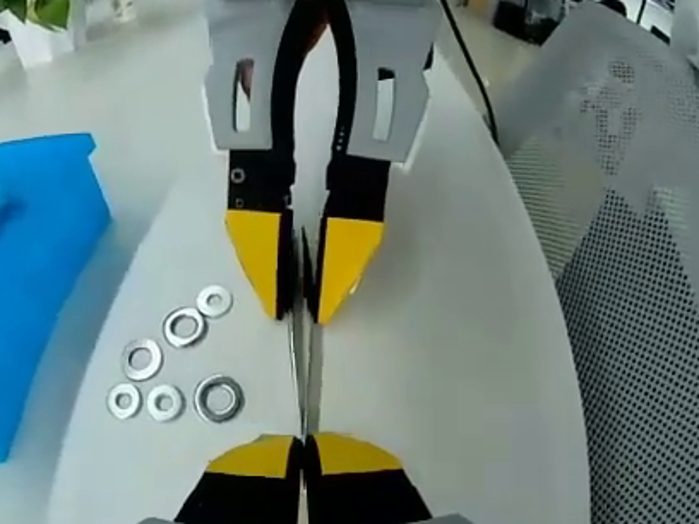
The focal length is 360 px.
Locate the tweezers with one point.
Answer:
(304, 365)

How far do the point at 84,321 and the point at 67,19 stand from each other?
0.483m

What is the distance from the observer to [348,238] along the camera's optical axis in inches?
5.06

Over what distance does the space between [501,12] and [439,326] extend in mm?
5248

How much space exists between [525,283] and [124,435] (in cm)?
20.3

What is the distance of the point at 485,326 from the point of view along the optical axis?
16.1 centimetres

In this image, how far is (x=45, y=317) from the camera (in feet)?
0.398

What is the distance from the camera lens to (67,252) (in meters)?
0.136

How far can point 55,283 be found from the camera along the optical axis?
0.423 feet

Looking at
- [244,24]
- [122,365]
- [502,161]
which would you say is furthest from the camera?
[502,161]

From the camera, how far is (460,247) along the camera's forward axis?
7.52 inches

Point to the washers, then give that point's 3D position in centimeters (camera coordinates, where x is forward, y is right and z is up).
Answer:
(165, 393), at (12.1, -7.1, -5.1)

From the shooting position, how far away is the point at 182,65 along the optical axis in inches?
12.40

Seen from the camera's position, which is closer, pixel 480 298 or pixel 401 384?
pixel 401 384

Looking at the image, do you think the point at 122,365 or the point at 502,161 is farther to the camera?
the point at 502,161

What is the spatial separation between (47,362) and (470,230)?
9.06 inches

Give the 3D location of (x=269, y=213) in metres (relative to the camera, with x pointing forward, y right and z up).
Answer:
(0.124, -0.028, 0.017)

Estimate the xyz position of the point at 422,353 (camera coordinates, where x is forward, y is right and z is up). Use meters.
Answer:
(0.149, 0.032, -0.039)

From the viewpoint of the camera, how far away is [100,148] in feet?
0.705
